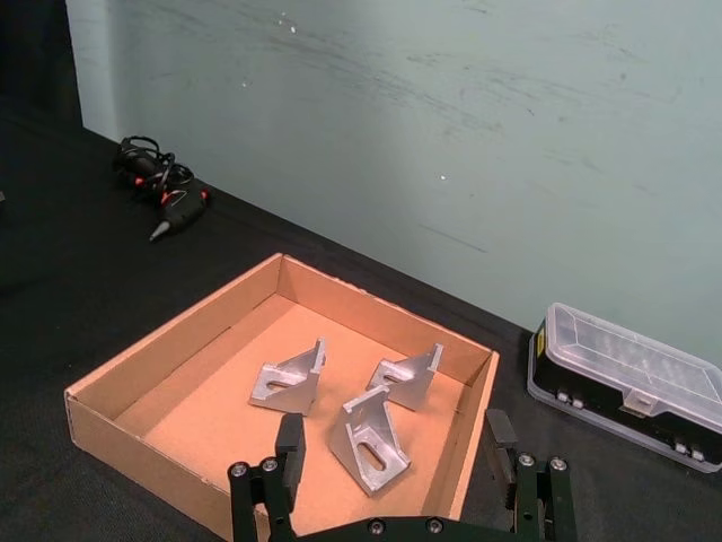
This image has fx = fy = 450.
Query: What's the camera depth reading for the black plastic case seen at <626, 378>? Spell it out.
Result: thirty-four centimetres
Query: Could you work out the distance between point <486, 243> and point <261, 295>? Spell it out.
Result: forty-six centimetres
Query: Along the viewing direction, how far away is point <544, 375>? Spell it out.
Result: thirty-six centimetres
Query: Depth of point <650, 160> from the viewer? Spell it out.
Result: fifty-eight centimetres
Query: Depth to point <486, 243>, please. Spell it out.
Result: seventy-two centimetres
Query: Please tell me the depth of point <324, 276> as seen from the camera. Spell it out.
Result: thirty-eight centimetres
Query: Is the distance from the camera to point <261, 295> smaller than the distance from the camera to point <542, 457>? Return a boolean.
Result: false
